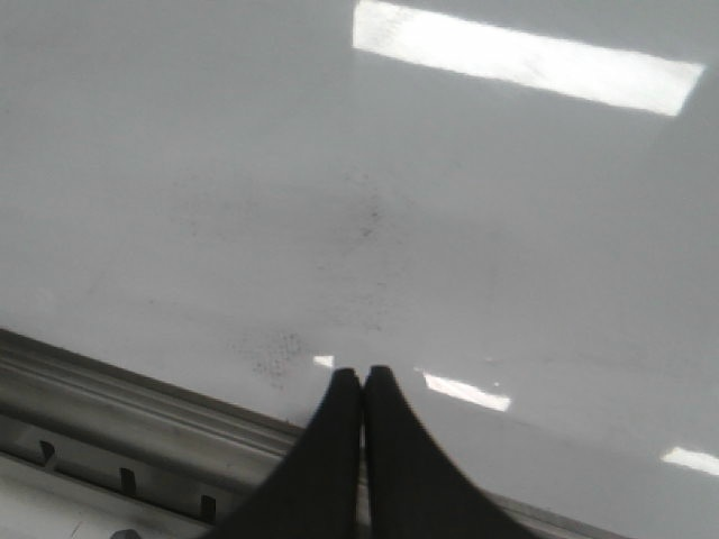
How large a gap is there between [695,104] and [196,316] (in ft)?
0.504

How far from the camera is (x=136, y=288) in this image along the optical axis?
0.528 feet

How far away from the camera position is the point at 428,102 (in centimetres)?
15.9

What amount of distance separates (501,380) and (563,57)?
9.3 centimetres

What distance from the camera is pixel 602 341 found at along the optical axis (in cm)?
15.3

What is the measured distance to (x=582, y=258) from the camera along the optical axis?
6.10 inches

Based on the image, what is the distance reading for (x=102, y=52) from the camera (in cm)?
16.8

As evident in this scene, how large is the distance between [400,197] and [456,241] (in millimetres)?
21

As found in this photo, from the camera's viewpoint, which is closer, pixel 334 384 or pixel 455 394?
pixel 334 384

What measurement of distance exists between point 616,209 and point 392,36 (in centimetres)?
8.1

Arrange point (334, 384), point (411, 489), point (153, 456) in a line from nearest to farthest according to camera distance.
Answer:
point (411, 489) < point (334, 384) < point (153, 456)

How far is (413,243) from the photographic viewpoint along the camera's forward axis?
15.8 centimetres

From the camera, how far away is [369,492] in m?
0.091

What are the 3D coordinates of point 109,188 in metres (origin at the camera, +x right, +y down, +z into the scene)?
(-0.075, -0.021, 0.164)

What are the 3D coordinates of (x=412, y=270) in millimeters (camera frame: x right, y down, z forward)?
(14, 3, 157)

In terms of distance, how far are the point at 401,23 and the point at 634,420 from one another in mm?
129

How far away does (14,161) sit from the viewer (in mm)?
166

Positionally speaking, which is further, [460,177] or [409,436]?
[460,177]

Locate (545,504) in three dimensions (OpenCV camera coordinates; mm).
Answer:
(49, 66, 149)

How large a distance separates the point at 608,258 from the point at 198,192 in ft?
0.390

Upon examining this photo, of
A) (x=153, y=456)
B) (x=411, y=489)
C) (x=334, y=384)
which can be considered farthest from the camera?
(x=153, y=456)

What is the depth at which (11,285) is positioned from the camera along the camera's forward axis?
0.163m
